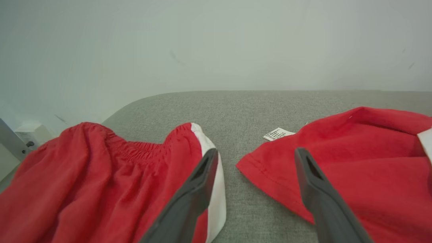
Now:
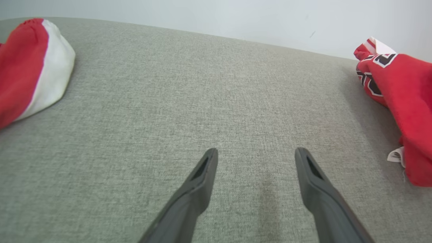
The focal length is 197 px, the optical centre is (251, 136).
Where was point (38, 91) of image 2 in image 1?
[209, 222]
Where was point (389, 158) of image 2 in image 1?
out of view
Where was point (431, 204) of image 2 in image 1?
out of view
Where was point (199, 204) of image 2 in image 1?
on the gripper
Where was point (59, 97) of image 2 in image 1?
[224, 220]
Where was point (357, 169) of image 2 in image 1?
out of view
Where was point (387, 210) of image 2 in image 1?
out of view
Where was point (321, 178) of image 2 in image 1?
on the gripper
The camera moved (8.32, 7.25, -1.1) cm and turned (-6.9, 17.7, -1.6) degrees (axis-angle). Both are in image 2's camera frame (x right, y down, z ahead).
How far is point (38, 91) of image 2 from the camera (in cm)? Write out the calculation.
Match in image 1: (209, 222)
Lens distortion: too large to triangulate
Estimated depth ≈ 13.2 cm
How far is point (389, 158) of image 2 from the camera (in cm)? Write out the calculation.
Match in image 1: out of view, so can't triangulate
Estimated depth ≈ 17.4 cm
